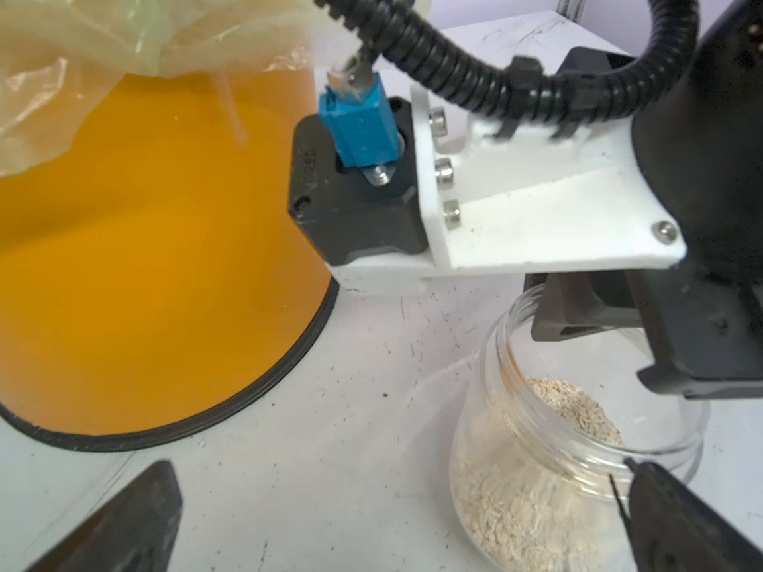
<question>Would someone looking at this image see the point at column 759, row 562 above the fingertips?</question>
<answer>no</answer>
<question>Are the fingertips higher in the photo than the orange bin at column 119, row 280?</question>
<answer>no</answer>
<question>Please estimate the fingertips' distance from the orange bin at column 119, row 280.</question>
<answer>about 14.1 cm</answer>
